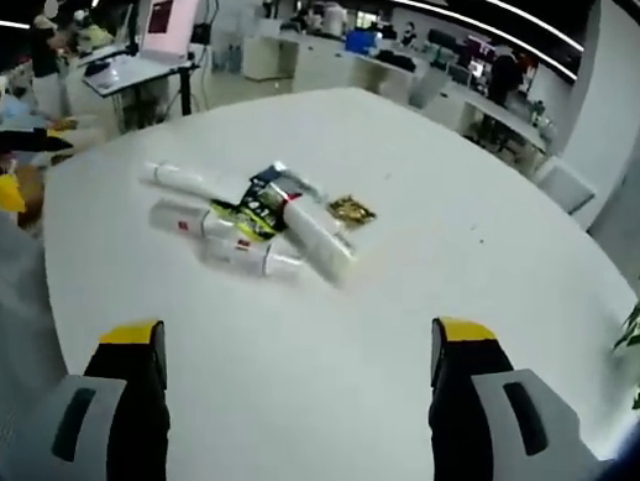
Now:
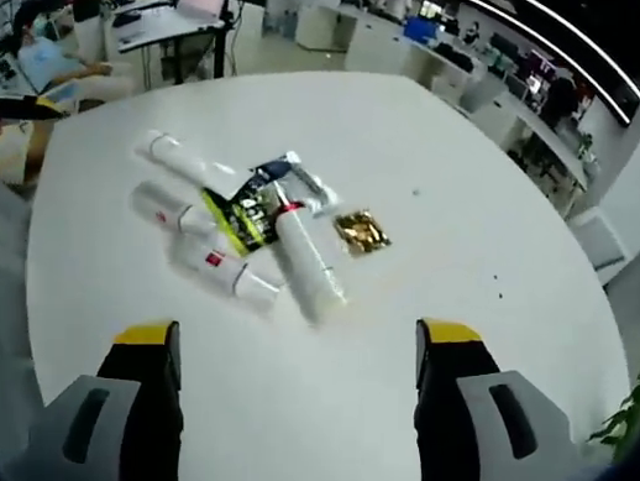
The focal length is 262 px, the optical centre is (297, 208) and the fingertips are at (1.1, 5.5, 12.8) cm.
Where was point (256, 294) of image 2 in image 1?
[284, 269]
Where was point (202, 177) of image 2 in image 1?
[209, 190]
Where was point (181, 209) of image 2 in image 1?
[201, 214]
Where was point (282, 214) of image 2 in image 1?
[286, 206]
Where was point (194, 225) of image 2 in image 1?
[216, 226]
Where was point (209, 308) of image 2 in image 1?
[243, 289]
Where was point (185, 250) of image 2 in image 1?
[212, 247]
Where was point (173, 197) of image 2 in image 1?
[191, 206]
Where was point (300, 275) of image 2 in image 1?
[314, 249]
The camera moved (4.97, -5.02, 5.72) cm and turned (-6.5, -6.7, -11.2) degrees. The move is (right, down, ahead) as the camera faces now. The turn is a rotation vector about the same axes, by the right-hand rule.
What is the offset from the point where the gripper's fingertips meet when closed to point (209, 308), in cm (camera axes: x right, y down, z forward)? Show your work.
Same point in image 1: (243, 289)
Lens distortion: too large to triangulate
Depth by eye ≈ 23.9 cm
Right of the camera ≈ -8.8 cm
Down from the camera ≈ 10.1 cm
From the fingertips = (right, down, depth) - fingertips = (-8.8, 10.1, 23.9) - (1.1, 5.5, 12.8) = (-9.9, 4.6, 11.1) cm
Between the fingers? no
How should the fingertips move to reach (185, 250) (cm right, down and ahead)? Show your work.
Same point in image 1: (212, 247)
Lens distortion: too large to triangulate
Depth by eye ≈ 24.6 cm
Right of the camera ≈ -11.2 cm
Down from the camera ≈ 4.3 cm
From the fingertips = (right, down, depth) - fingertips = (-11.2, 4.3, 24.6) - (1.1, 5.5, 12.8) = (-12.3, -1.2, 11.8) cm
Between the fingers? no
